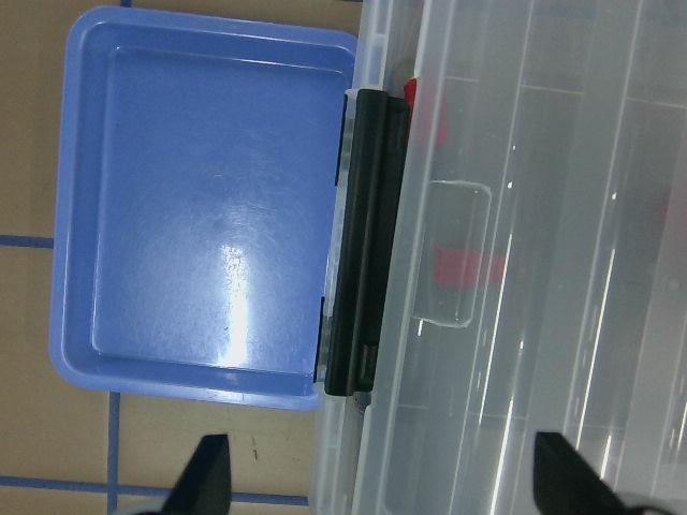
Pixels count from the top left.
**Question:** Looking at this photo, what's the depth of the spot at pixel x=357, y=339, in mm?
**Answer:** Estimated at 294 mm.

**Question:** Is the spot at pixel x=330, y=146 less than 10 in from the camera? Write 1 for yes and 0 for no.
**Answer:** 0

